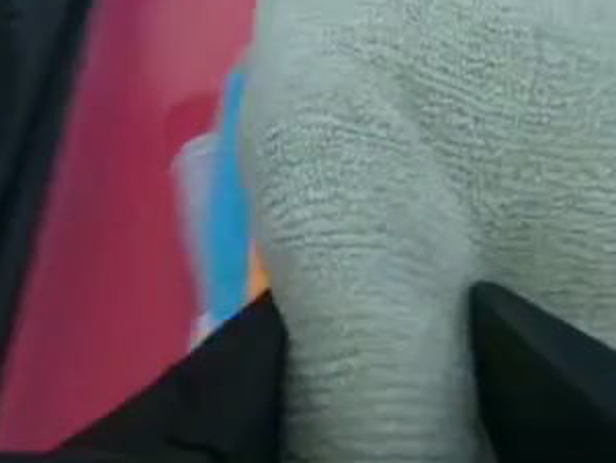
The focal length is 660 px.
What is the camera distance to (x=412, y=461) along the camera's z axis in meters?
0.087

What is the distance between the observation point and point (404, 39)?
110 millimetres

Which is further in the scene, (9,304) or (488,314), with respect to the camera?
(9,304)

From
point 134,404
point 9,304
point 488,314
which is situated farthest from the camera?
point 9,304

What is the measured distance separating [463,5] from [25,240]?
169mm

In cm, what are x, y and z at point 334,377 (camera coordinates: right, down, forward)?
(0.4, 1.9, 8.8)

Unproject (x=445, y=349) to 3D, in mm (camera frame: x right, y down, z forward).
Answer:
(19, 17, 94)

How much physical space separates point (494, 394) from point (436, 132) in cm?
4.2

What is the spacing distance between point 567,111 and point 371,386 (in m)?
0.062

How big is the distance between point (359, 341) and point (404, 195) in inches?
0.95

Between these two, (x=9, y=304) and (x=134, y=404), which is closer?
(x=134, y=404)

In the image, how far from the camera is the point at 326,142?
0.328 feet

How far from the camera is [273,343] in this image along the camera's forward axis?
0.276 ft

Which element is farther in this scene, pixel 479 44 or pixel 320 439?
pixel 479 44

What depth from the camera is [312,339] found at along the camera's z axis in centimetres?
9.0

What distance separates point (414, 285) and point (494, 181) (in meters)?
0.027

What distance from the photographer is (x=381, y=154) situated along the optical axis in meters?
0.101

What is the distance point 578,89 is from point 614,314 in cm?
4.0

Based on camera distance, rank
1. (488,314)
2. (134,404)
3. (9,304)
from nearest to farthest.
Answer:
(134,404) < (488,314) < (9,304)

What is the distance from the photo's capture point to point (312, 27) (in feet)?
0.357

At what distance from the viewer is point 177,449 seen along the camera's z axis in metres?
0.059

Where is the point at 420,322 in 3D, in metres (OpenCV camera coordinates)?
(0.016, 0.013, 0.093)

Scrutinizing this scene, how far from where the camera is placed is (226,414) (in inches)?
2.58
